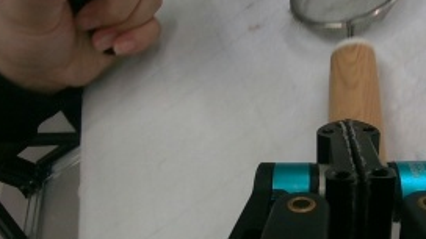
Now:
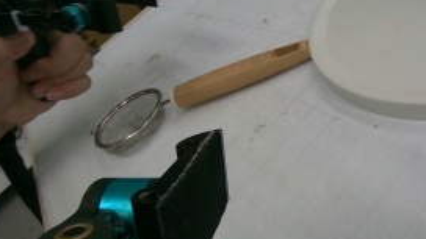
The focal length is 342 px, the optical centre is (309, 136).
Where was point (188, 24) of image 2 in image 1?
out of view
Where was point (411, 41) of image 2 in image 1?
out of view
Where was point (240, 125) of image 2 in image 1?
out of view
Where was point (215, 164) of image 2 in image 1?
on the gripper
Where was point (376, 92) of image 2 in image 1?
out of view
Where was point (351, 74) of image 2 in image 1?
out of view
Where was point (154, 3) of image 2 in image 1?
out of view
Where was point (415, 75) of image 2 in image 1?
out of view
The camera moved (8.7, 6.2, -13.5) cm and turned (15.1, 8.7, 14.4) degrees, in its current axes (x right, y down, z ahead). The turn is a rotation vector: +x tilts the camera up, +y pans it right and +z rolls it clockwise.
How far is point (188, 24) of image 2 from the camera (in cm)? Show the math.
In image 1: out of view, so can't triangulate
Depth by eye ≈ 41.7 cm
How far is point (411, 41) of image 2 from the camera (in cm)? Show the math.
In image 1: out of view, so can't triangulate
Depth by eye ≈ 20.4 cm
